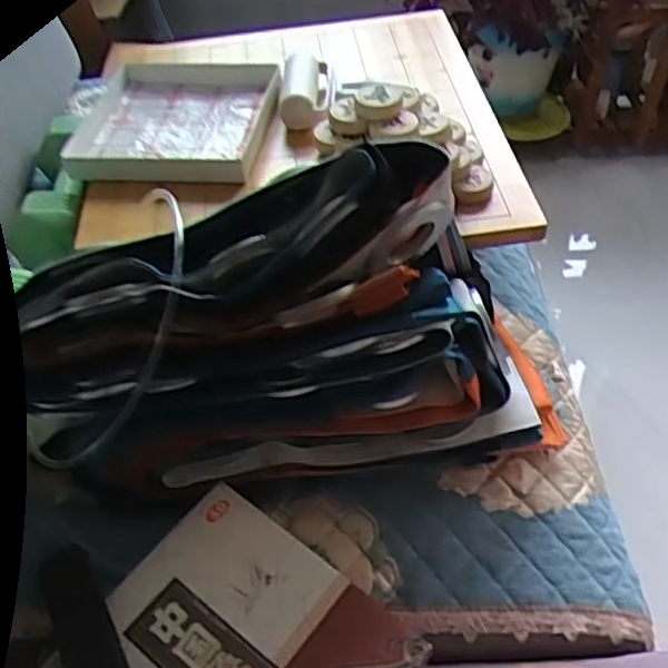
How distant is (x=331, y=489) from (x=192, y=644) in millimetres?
161

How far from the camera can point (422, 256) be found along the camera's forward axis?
1.894 ft

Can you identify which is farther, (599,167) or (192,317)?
(599,167)

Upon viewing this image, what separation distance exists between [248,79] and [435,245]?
391 millimetres

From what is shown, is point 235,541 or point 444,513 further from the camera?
point 444,513

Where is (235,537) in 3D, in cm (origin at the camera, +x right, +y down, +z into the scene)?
(-7.4, 15.2, 53.0)

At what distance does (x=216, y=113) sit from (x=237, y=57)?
0.096 m

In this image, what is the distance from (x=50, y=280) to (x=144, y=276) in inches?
2.89

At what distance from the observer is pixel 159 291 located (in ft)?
1.608

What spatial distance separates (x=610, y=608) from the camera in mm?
554

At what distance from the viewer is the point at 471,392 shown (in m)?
0.541

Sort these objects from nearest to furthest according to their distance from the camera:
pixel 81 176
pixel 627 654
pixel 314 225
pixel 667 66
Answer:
pixel 314 225 < pixel 627 654 < pixel 81 176 < pixel 667 66

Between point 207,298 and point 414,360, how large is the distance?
0.154m

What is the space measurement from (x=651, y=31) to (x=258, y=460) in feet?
4.941

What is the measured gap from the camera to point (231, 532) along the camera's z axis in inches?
20.95

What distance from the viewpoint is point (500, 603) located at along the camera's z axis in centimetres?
54.5

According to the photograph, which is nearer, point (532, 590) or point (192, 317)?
point (192, 317)

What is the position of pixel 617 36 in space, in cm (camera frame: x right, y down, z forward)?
(62.4, -65.6, 156.2)

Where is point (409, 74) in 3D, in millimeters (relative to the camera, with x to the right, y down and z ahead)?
(91, -315, 858)

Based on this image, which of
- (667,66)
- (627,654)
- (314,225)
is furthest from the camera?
(667,66)

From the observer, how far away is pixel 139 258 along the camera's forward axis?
0.499 metres

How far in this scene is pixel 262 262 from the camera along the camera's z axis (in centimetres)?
49.0

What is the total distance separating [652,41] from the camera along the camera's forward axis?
1600 mm
